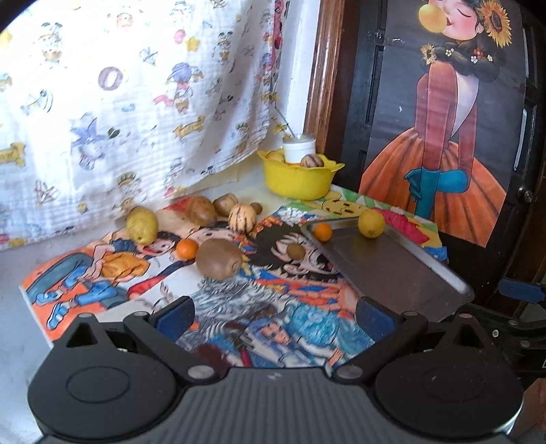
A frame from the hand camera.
How far should the jaws open to grab the lemon at 370,221 in m? -> 0.055 m.
Find which of the lemon at 370,221 and the metal tray at 387,268 lies farther from the camera. -> The lemon.
Is the white jar at 296,148 nearer to the camera than the small orange at 186,248, or the other way round? -> The small orange.
